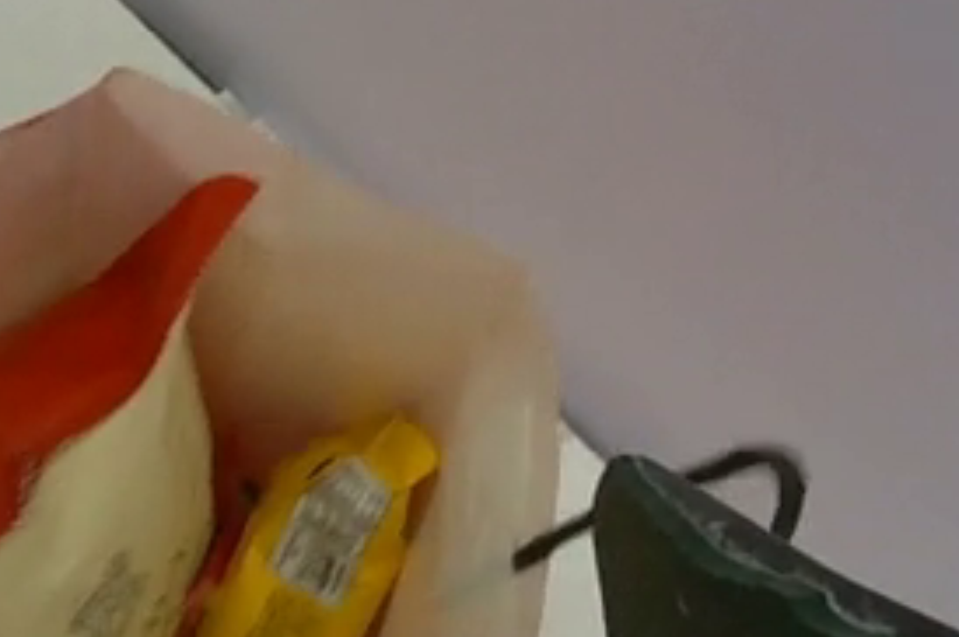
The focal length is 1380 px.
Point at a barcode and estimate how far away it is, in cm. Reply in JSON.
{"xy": [330, 523], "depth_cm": 37.2}
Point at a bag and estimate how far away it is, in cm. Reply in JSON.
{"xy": [344, 313], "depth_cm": 35.6}
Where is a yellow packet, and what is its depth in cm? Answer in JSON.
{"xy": [292, 610], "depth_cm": 37.2}
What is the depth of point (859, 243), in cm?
46.3
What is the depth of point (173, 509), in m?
0.34
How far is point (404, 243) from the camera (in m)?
0.33
